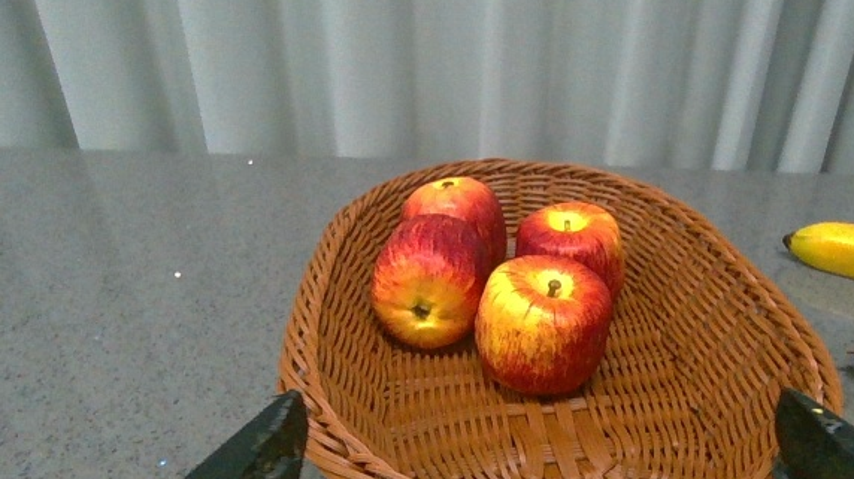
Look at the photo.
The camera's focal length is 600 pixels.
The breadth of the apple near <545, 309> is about 6.4 cm.
